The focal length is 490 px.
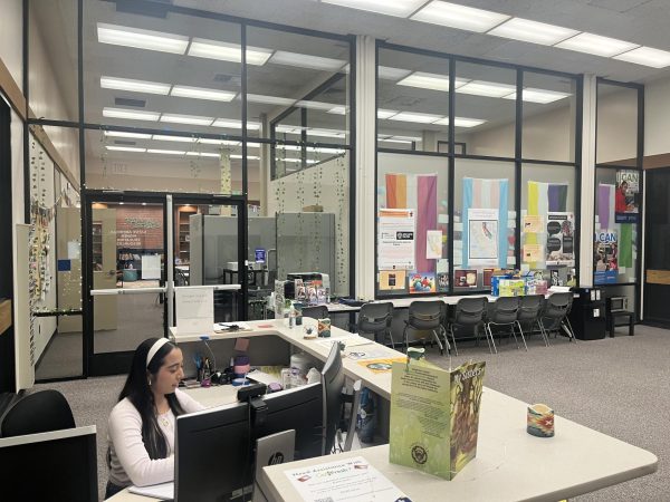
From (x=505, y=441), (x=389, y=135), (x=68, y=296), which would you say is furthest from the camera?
(x=389, y=135)

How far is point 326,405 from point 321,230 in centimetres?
519

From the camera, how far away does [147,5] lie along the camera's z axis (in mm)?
5340

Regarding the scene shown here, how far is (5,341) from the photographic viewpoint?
4.46m

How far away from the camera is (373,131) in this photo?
666 cm

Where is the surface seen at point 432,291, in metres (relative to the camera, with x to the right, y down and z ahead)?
(1.44, 0.60, 7.18)

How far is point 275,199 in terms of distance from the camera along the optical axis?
776 centimetres

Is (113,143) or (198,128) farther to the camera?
(198,128)

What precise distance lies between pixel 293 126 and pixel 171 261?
3.31 m

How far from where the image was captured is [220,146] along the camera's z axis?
6043 mm

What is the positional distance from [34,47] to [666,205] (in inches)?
382

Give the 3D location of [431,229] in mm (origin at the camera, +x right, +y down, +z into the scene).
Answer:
(1420, -320, 7148)

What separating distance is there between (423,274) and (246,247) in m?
2.66

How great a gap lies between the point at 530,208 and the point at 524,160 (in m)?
0.77

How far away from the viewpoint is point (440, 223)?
722cm

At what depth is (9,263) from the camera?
14.8ft

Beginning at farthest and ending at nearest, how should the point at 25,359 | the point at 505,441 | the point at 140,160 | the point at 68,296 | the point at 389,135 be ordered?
the point at 140,160
the point at 389,135
the point at 68,296
the point at 25,359
the point at 505,441

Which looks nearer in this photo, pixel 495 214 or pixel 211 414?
pixel 211 414

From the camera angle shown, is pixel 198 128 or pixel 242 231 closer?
pixel 242 231

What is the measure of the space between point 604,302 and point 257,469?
7.69 m

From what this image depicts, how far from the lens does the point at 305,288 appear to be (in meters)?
5.61

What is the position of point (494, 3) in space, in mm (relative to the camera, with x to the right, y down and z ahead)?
(1755, -2728, 5363)

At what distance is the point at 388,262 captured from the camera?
688 cm
